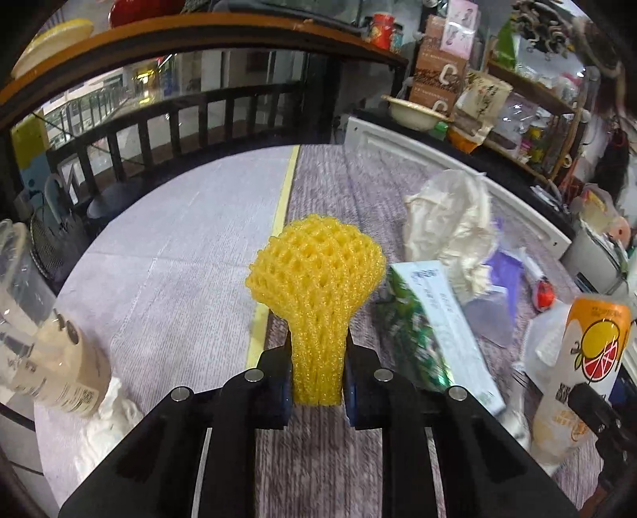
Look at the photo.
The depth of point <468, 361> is 11.8 centimetres.
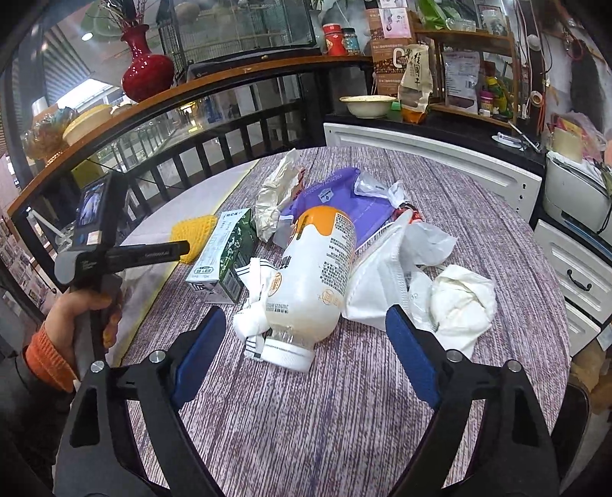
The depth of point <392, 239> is 15.7 centimetres.
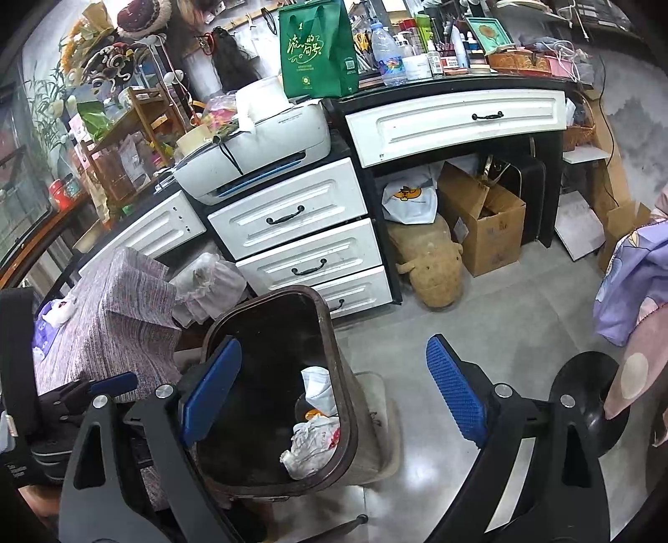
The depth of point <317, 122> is 50.4 centimetres.
